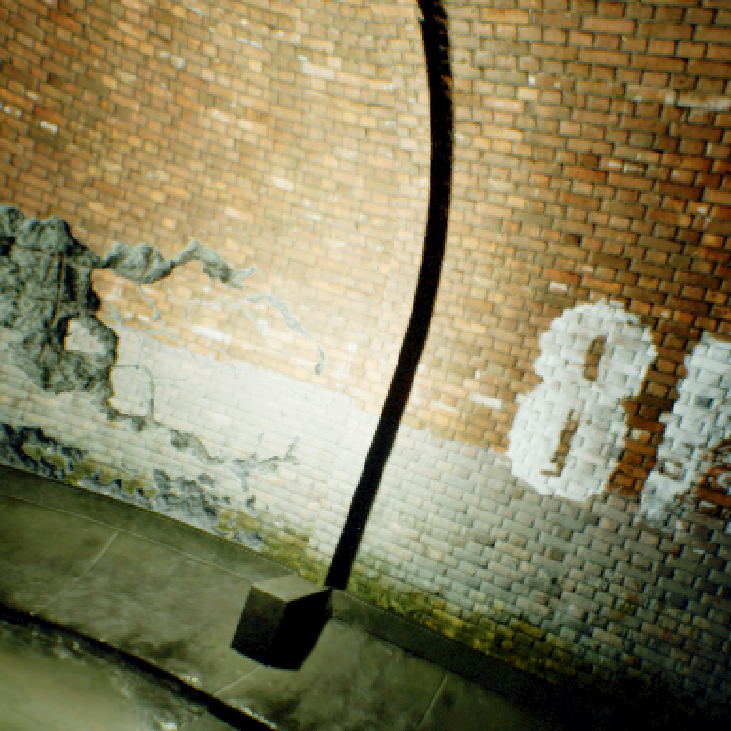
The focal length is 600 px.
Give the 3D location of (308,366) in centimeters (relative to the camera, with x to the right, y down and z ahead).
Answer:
(-52, 5, 569)

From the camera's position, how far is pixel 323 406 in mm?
5581

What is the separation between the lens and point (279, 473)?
561cm

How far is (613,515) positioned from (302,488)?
8.91 ft

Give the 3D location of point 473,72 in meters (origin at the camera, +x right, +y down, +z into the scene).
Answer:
(0.75, -1.92, 4.35)

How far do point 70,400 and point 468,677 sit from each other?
4412mm

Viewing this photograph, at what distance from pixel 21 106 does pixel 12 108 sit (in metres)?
0.07

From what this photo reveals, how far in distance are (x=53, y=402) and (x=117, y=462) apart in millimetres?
797

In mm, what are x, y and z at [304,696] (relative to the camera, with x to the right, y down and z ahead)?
(-444, 2411, 4101)

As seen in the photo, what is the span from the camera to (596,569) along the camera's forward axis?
4.45 m

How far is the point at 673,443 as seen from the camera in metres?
4.42

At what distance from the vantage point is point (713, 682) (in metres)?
3.98

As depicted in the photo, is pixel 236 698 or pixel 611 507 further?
pixel 611 507

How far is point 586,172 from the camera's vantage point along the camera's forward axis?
4.37m

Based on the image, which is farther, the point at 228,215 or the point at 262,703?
the point at 228,215

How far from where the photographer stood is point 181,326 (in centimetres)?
595

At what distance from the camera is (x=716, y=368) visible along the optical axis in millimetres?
4324

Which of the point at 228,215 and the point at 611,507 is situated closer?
the point at 611,507

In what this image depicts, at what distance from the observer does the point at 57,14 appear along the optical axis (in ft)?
17.0

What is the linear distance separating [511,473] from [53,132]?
4841 mm

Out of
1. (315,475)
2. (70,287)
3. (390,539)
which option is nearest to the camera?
(390,539)

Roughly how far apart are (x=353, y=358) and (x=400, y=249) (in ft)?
3.48

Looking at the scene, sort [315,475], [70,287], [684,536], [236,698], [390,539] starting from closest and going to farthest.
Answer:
[236,698]
[684,536]
[390,539]
[315,475]
[70,287]
